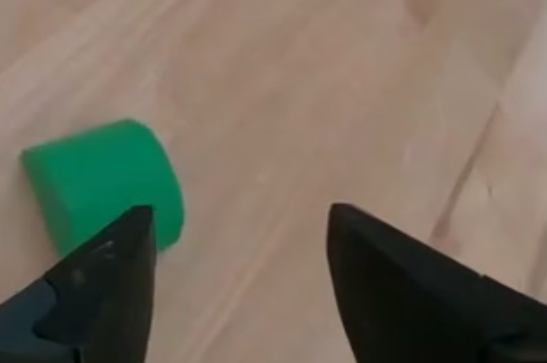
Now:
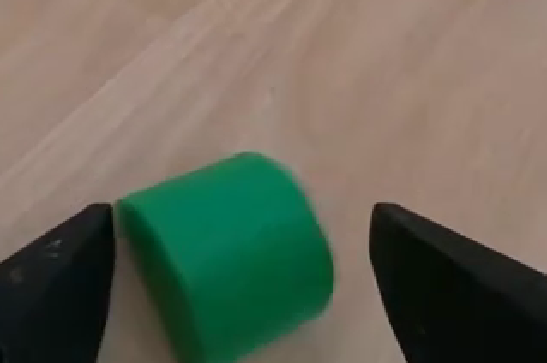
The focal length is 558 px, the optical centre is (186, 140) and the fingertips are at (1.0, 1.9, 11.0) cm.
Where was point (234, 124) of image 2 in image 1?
[121, 95]
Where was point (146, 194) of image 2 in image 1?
[45, 148]
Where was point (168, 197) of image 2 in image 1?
[63, 152]
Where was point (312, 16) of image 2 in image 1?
[194, 13]
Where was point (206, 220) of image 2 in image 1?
[88, 167]
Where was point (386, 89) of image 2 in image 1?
[250, 73]
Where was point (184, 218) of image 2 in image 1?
[75, 169]
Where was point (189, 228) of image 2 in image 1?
[74, 173]
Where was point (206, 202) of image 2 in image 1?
[89, 155]
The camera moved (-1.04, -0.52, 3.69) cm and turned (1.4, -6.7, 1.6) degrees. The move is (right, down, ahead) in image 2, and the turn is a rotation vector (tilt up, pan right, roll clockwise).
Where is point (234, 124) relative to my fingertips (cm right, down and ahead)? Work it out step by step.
Match in image 1: (121, 95)
Lens distortion: small
With the camera's turn undone = (121, 95) rotated by (-1.4, 6.7, -1.6) degrees = (186, 110)
Shift in x = 186 - 234 = -48 px
Pixels from centre = 186 - 186 = 0 px
Depth = (focal length * move right - pixels from centre * move ahead) / shift = (558 * (-1.04) - 0 * 3.69) / (-48) = (-580.32 - 0) / (-48) = -580.32 / (-48) = 12.1 cm
Right of the camera = (x - centre x) * depth / focal length = (234 - 186) * 12.1 / 558 = 1.0 cm
Down from the camera = (y - centre y) * depth / focal length = (124 - 140) * 12.1 / 558 = -0.3 cm
Offset = (right, down, depth) - fingertips = (1.0, -0.3, 12.1) - (1.0, 1.9, 11.0) = (0.0, -2.2, 1.1) cm
If I closed now, would that point be between the fingertips? no
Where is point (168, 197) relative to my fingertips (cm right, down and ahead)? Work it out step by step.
Match in image 1: (63, 152)
Lens distortion: small
With the camera's turn undone = (63, 152) rotated by (-1.4, 6.7, -1.6) degrees = (130, 168)
Shift in x = 130 - 168 = -38 px
Pixels from centre = 130 - 186 = -56 px
Depth = (focal length * move right - pixels from centre * move ahead) / shift = (558 * (-1.04) - (-56) * 3.69) / (-38) = (-580.32 - (-206.64)) / (-38) = -373.68 / (-38) = 9.8 cm
Right of the camera = (x - centre x) * depth / focal length = (168 - 186) * 9.8 / 558 = -0.3 cm
Down from the camera = (y - centre y) * depth / focal length = (197 - 140) * 9.8 / 558 = 1.0 cm
Offset = (right, down, depth) - fingertips = (-0.3, 1.0, 9.8) - (1.0, 1.9, 11.0) = (-1.3, -0.9, -1.2) cm
If I closed now, would that point be between the fingertips? maybe
